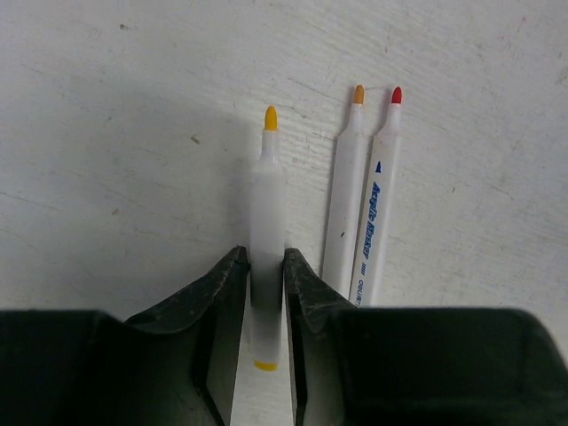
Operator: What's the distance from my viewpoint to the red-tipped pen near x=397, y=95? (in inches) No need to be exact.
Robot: 6 inches
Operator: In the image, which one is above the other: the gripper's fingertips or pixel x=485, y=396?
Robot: The gripper's fingertips
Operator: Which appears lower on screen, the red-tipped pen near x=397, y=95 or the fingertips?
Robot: The fingertips
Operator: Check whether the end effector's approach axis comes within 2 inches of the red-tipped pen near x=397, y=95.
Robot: Nope
